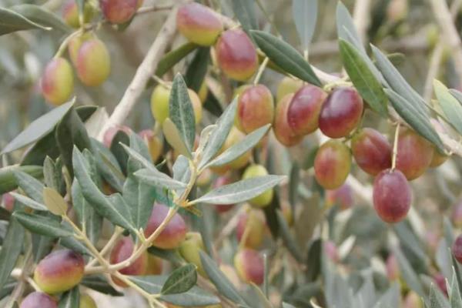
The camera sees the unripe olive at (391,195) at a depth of 533 mm.
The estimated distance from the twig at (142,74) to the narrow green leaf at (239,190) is 123 mm.
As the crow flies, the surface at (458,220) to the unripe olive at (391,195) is 268 mm.
